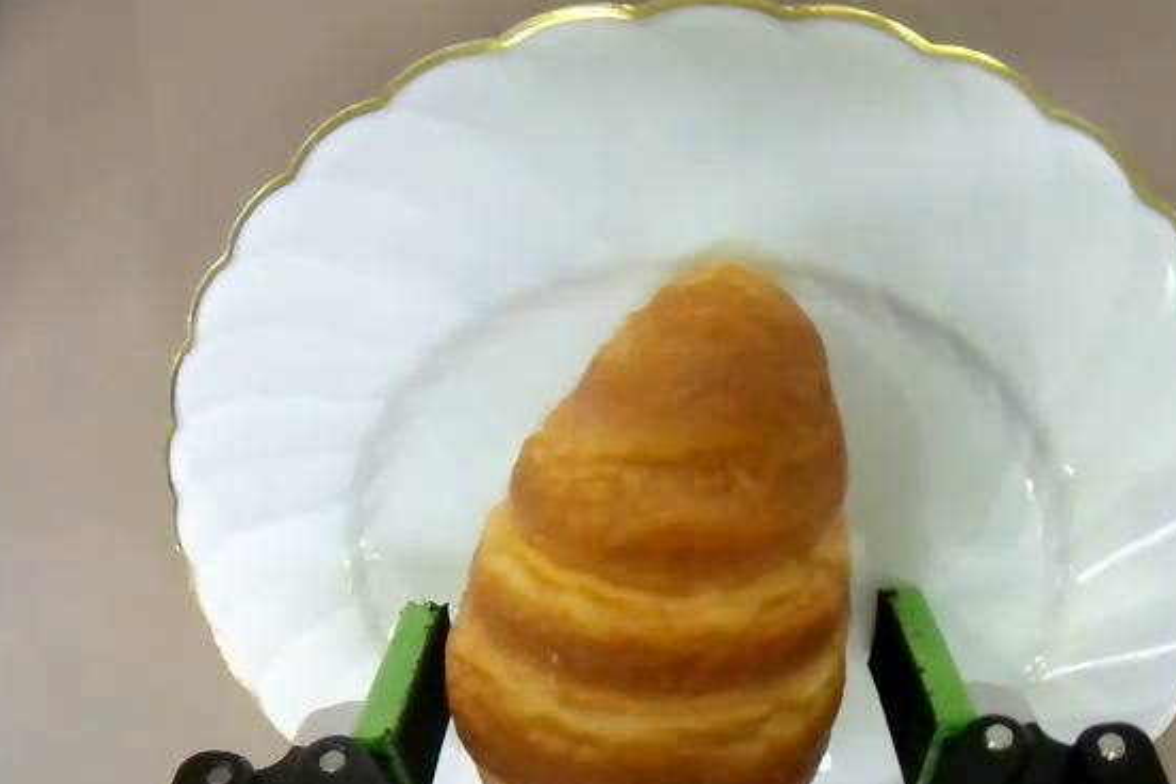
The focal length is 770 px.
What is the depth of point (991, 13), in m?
0.097
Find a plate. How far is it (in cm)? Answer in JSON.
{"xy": [1008, 263], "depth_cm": 10.2}
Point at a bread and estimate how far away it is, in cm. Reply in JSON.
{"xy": [670, 518], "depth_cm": 10.2}
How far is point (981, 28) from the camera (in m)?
0.098
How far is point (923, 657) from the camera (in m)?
0.111
